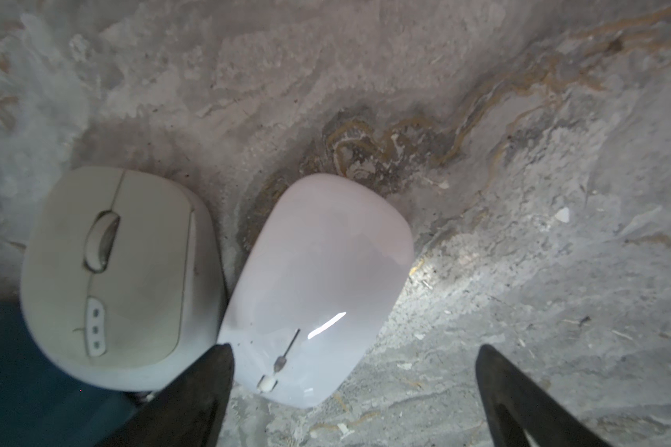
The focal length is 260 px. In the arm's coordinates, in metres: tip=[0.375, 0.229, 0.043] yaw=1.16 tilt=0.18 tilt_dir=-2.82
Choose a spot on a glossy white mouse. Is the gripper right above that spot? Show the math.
Glossy white mouse: pixel (322, 286)
Where the gripper would land: (358, 345)
Offset right in the picture ≈ -0.013 m
Offset up in the picture ≈ 0.025 m
Picture right, in the arm's axes = (cos(yaw), sin(yaw)) = (cos(1.16), sin(1.16)) = (0.399, 0.917)
Picture up, in the arm's axes = (-sin(yaw), cos(yaw)) = (-0.917, 0.399)
Move = offset right · picture right + offset up · picture up = -0.013 · (0.399, 0.917) + 0.025 · (-0.917, 0.399) = (-0.028, -0.002) m
New position = tip + move = (0.375, 0.229) + (-0.028, -0.002) = (0.347, 0.227) m
Length of the move = √((-0.028)² + (-0.002)²) = 0.028 m
Lined up (within 0.02 m)? 0.028 ≥ 0.02, so no
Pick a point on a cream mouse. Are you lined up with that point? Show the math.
Cream mouse: pixel (122, 269)
Where the gripper would land: (358, 345)
Offset right in the picture ≈ -0.081 m
Offset up in the picture ≈ 0.030 m
Picture right, in the arm's axes = (cos(yaw), sin(yaw)) = (cos(1.16), sin(1.16)) = (0.399, 0.917)
Picture up, in the arm's axes = (-sin(yaw), cos(yaw)) = (-0.917, 0.399)
Move = offset right · picture right + offset up · picture up = -0.081 · (0.399, 0.917) + 0.030 · (-0.917, 0.399) = (-0.060, -0.062) m
New position = tip + move = (0.375, 0.229) + (-0.060, -0.062) = (0.315, 0.167) m
Length of the move = √((-0.060)² + (-0.062)²) = 0.086 m
Lined up (within 0.02 m)? 0.086 ≥ 0.02, so no
